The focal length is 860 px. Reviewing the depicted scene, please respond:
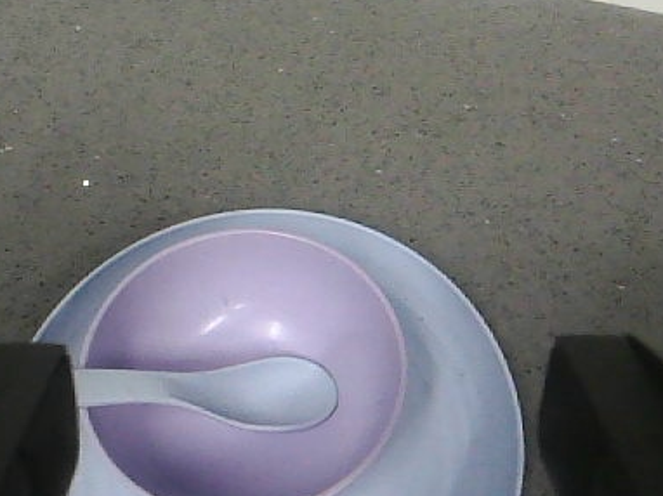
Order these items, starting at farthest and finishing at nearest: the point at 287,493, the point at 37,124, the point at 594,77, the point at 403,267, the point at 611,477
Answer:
the point at 594,77 > the point at 37,124 > the point at 403,267 > the point at 287,493 > the point at 611,477

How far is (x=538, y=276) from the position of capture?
0.455m

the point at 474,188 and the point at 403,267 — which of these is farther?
the point at 474,188

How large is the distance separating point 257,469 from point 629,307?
0.206 metres

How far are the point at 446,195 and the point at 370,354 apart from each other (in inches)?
5.53

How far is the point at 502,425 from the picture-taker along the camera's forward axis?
1.237ft

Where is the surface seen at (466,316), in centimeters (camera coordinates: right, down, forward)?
(6.3, 3.2, 40.6)

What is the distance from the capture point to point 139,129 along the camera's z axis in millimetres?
514

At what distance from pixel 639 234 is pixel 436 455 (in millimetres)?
182

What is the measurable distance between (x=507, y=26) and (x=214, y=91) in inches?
8.21

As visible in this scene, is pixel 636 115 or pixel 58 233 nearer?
pixel 58 233

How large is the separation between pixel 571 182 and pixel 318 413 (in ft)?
0.695

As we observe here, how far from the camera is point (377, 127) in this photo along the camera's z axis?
1.709ft

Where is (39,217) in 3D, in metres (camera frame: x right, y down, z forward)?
(-0.160, -0.017, 0.469)

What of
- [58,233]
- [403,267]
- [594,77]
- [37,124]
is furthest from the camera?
[594,77]

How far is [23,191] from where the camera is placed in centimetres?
48.1

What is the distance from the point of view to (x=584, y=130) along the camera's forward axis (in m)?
0.524

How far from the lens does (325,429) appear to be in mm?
385

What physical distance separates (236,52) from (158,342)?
0.795 ft

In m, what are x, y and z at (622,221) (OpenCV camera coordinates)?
(0.161, -0.015, 0.481)

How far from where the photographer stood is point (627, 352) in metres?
0.108

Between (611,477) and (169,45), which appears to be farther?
(169,45)

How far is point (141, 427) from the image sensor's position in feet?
1.199
